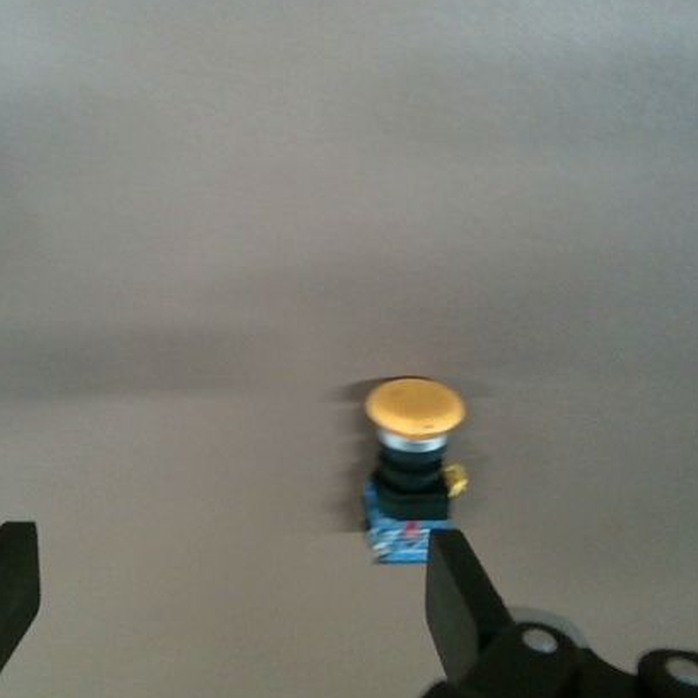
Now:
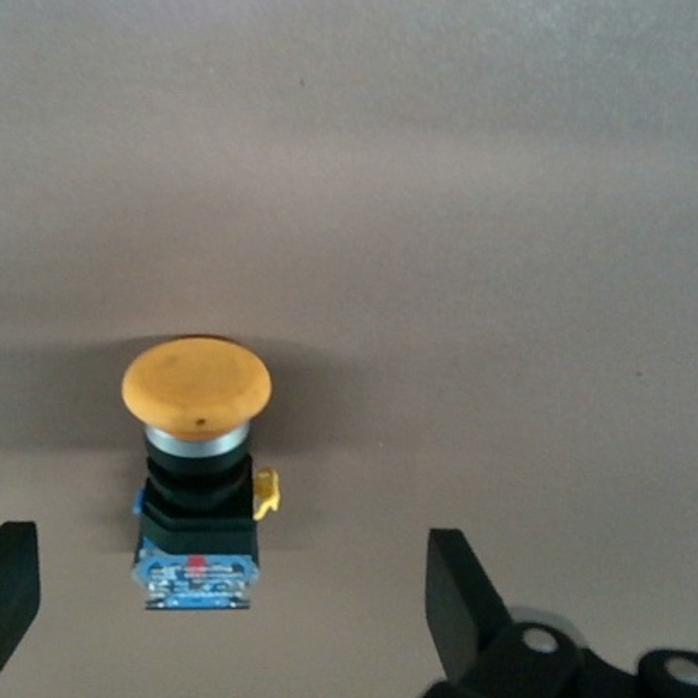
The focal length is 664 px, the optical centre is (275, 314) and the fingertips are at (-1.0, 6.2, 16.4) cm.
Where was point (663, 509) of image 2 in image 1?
out of view
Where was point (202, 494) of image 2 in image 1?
[416, 477]
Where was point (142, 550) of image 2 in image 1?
[375, 518]
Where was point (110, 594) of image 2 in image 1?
[349, 551]
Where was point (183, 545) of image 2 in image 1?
[404, 514]
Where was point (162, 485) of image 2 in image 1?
[390, 471]
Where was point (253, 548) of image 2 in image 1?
[448, 517]
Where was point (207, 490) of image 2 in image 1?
[419, 475]
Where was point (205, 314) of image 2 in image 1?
[416, 364]
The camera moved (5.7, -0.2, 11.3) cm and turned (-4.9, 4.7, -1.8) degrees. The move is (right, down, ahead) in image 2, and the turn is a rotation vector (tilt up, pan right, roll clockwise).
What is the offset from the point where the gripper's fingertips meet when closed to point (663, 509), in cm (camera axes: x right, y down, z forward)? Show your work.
Match in image 1: out of view, so can't triangulate
Estimated depth ≈ 22.9 cm
Right of the camera = (x − centre x) × depth / focal length = (663 − 275) × 22.9 / 664 = 13.4 cm
Down from the camera = (y − centre y) × depth / focal length = (509 − 314) × 22.9 / 664 = 6.7 cm
Offset = (right, down, depth) − fingertips = (13.4, 6.7, 22.9) − (-1.0, 6.2, 16.4) = (14.4, 0.5, 6.5) cm
Between the fingers? no
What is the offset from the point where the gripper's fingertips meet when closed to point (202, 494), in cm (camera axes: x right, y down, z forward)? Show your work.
Match in image 1: (416, 477)
Lens distortion: small
Without the rotation = (416, 477) rotated by (4.9, -4.7, 1.8) degrees = (354, 419)
Parallax in x = 354 − 202 = 152 px
Pixels from centre = 354 − 275 = 79 px
Depth = (focal length × move right − pixels from centre × move ahead) / parallax = (664 × 5.7 − 79 × 11.3) / 152 = (3784.8 − 892.7) / 152 = 2892.1 / 152 = 19.0 cm
Right of the camera = (x − centre x) × depth / focal length = (202 − 275) × 19.0 / 664 = -2.1 cm
Down from the camera = (y − centre y) × depth / focal length = (494 − 314) × 19.0 / 664 = 5.2 cm
Offset = (right, down, depth) − fingertips = (-2.1, 5.2, 19.0) − (-1.0, 6.2, 16.4) = (-1.1, -1.0, 2.6) cm
Between the fingers? no
